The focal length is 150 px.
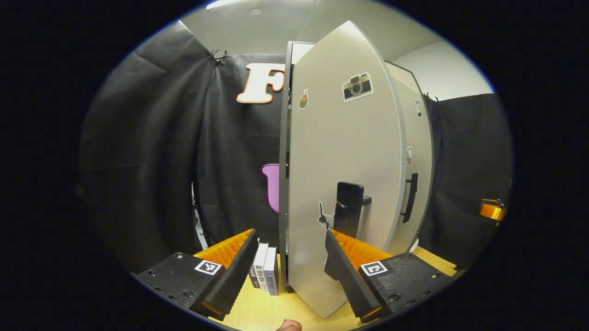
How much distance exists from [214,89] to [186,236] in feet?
2.653

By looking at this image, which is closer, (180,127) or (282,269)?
(282,269)

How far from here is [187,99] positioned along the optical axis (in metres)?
0.432

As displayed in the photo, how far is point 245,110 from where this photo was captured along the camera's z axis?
0.628 metres

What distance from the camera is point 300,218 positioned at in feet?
0.907

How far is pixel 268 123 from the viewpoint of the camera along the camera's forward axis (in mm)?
648

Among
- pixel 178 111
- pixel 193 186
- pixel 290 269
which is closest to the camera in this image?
pixel 290 269

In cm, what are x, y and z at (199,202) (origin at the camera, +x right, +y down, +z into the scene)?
(-44.4, 18.5, 58.1)

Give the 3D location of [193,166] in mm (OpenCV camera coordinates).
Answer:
(-448, -6, 552)

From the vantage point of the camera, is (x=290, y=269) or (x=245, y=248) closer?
(x=245, y=248)

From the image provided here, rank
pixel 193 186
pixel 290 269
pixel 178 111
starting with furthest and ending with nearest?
1. pixel 193 186
2. pixel 178 111
3. pixel 290 269

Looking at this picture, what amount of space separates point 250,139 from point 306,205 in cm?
51.0

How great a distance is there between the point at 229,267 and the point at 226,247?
0.100ft

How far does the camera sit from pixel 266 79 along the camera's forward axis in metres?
0.619

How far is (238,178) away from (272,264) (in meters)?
0.455

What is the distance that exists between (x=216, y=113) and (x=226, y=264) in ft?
2.384

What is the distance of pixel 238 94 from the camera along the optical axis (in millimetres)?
609

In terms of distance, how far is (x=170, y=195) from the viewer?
1.259 feet

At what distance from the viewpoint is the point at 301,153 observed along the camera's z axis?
276 millimetres

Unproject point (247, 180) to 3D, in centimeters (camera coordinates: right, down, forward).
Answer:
(-21.7, 6.8, 67.4)

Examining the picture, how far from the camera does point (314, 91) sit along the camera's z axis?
0.759ft

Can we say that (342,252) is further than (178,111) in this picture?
No

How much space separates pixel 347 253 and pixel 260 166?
62.3 cm
